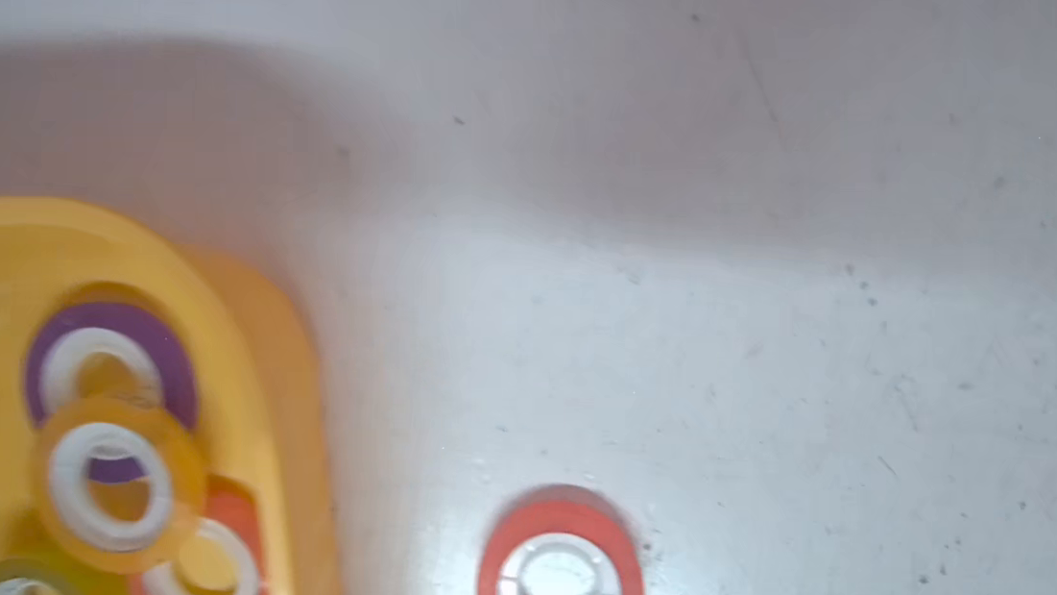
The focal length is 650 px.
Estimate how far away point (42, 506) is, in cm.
21.0
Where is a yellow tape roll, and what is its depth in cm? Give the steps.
Location: (101, 428)
Edge pixels: (31, 468), (203, 502)
Span in pixels = sqrt((203 - 31)^2 + (502 - 468)^2) = 175 px
Physical span: about 5.5 cm
Distance = focal length * physical span / span in pixels = 650 * 5.5 / 175 = 20.4 cm
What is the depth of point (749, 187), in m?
0.191
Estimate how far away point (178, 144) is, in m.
0.202
